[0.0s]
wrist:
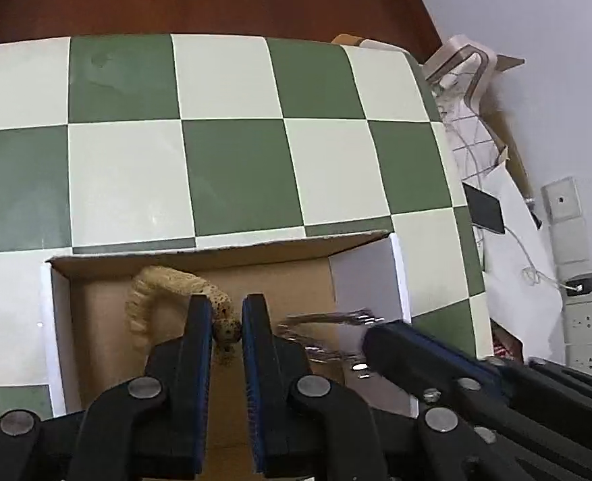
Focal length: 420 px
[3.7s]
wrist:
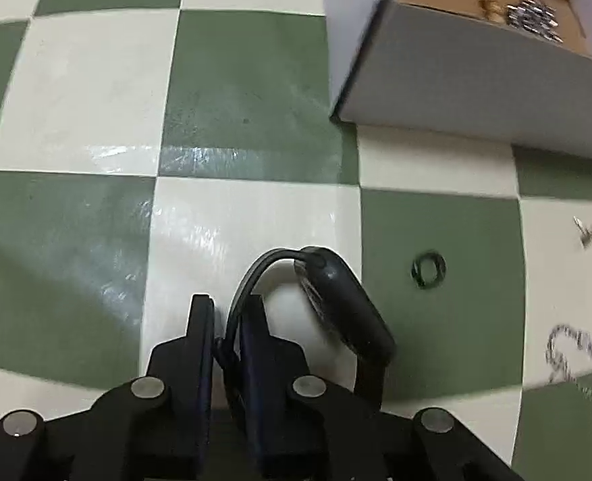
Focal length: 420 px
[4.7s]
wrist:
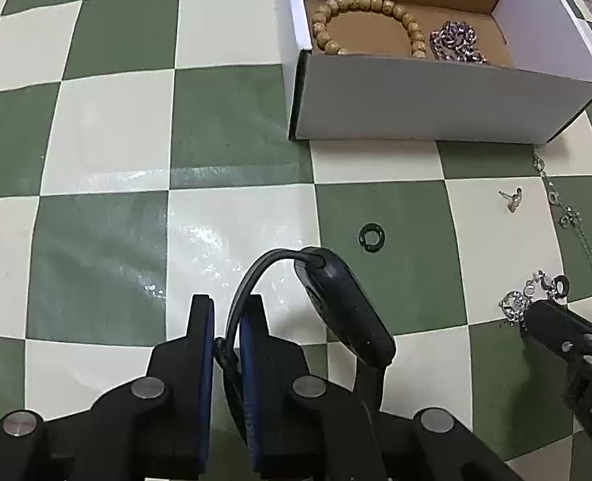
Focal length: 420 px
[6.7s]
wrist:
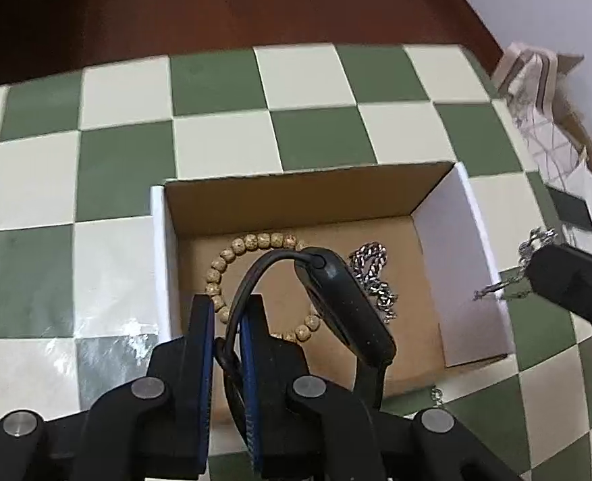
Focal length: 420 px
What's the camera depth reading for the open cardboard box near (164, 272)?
About 18.7 cm
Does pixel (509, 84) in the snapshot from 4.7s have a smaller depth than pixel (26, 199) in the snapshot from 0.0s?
Yes
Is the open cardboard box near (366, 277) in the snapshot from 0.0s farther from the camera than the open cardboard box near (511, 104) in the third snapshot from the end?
Yes
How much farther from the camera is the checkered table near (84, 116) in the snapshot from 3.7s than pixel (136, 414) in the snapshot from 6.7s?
7.3 cm
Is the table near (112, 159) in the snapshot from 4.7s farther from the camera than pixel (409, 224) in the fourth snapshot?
No
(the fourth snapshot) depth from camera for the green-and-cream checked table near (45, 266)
About 24.3 cm
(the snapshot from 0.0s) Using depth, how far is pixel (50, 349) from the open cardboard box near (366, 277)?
About 17.9 cm
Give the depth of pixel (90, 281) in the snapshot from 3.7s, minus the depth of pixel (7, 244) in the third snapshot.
-5.3 cm
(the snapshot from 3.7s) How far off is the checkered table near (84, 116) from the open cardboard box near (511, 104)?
About 16.6 cm
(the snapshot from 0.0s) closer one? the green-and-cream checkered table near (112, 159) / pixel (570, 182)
The green-and-cream checkered table near (112, 159)
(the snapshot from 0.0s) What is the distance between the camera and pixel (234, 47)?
About 29.1 cm
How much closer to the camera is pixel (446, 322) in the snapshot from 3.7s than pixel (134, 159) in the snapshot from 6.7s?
13.3 cm
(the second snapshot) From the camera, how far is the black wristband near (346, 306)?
About 10.6 cm
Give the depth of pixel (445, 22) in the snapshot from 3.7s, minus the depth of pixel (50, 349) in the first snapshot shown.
-5.0 cm
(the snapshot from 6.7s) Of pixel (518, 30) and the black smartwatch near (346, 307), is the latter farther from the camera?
No
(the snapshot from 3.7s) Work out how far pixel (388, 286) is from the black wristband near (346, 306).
About 4.9 cm
